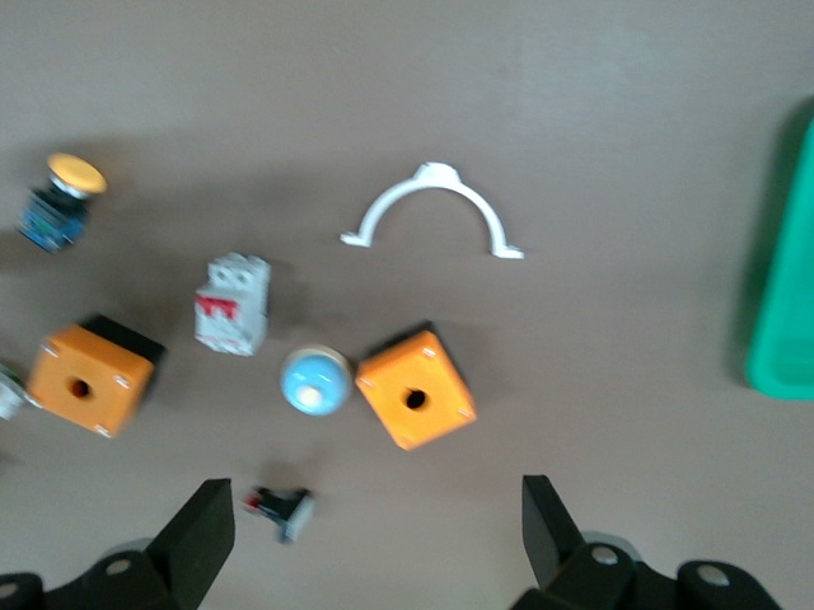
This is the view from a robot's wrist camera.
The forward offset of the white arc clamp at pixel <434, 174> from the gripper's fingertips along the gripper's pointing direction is 25.8 centimeters.
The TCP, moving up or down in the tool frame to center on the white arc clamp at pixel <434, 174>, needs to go 14.0 centimeters up.
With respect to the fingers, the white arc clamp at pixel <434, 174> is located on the right.
